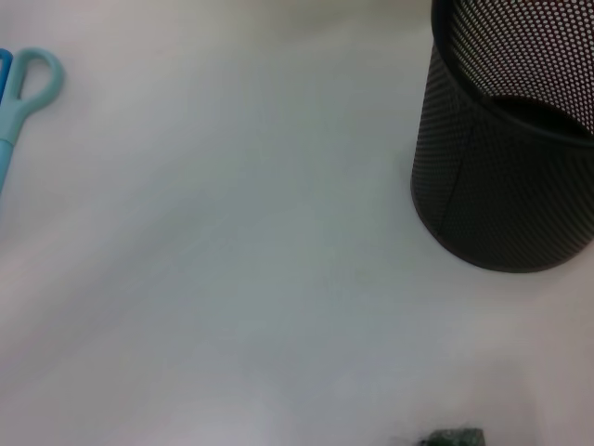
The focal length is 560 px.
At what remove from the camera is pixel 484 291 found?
22.2cm

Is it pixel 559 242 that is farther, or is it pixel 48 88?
pixel 48 88

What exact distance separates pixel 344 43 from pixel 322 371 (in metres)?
0.158

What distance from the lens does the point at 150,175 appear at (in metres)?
0.260

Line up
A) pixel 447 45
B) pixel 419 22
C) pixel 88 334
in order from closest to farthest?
pixel 447 45, pixel 88 334, pixel 419 22

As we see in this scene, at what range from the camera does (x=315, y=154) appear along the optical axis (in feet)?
0.836

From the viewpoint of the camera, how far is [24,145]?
27.4cm

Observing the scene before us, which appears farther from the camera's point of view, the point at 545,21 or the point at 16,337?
the point at 16,337

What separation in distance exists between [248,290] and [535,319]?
0.370ft

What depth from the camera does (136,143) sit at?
10.52 inches

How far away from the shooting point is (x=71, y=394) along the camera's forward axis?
225 millimetres

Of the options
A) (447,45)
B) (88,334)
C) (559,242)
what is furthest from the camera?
(88,334)

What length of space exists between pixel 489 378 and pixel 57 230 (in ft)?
0.631

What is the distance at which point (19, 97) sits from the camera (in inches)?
11.19

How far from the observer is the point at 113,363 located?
0.746ft

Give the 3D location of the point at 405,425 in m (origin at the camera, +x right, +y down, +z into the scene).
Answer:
(0.037, 0.073, 0.206)

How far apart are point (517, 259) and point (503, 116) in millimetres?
88

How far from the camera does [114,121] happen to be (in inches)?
10.78

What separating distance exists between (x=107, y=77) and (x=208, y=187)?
0.085 metres

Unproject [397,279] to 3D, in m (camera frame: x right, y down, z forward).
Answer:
(0.038, 0.022, 0.228)

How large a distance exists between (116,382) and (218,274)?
5.8 centimetres

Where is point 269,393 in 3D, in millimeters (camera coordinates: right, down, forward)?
(-13, 65, 216)

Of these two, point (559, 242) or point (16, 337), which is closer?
point (559, 242)
